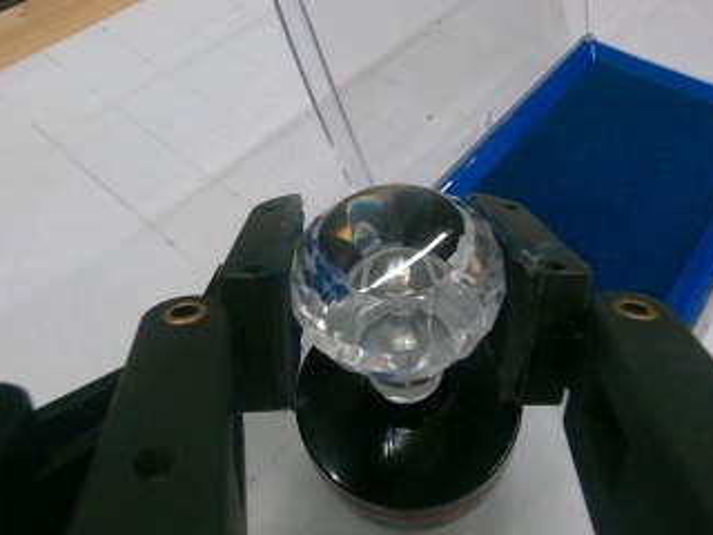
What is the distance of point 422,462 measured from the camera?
0.10m

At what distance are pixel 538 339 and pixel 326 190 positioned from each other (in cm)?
11.8

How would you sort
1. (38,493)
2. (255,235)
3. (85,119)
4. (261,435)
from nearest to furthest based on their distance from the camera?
(38,493)
(255,235)
(261,435)
(85,119)

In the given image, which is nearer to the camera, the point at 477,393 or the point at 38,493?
the point at 38,493

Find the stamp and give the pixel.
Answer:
[397, 277]

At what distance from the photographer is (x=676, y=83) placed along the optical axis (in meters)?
0.19

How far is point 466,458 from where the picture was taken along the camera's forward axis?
96mm

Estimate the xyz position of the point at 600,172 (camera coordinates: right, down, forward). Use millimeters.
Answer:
(83, -32, 164)

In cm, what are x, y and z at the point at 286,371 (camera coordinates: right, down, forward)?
(-1.2, 1.9, 8.7)

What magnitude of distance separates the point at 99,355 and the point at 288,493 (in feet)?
0.24

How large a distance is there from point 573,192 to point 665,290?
0.137 ft

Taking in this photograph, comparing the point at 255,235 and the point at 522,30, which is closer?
the point at 255,235

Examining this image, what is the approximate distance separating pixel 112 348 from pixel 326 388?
3.36 inches

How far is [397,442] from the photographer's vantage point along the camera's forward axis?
0.10m

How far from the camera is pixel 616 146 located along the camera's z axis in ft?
0.56

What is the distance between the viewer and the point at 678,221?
0.496ft

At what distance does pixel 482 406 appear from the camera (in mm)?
101

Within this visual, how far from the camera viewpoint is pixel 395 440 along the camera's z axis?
9.8 centimetres
